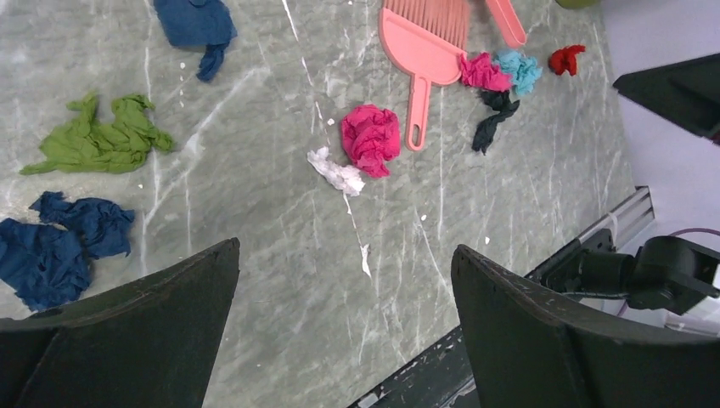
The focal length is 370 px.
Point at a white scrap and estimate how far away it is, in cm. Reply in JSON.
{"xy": [343, 178], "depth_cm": 33.1}
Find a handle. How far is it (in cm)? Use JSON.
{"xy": [421, 85], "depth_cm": 39.5}
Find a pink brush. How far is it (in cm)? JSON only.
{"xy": [424, 25], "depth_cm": 39.4}
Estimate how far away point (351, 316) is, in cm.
34.4
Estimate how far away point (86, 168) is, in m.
0.237
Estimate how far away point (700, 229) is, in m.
0.650
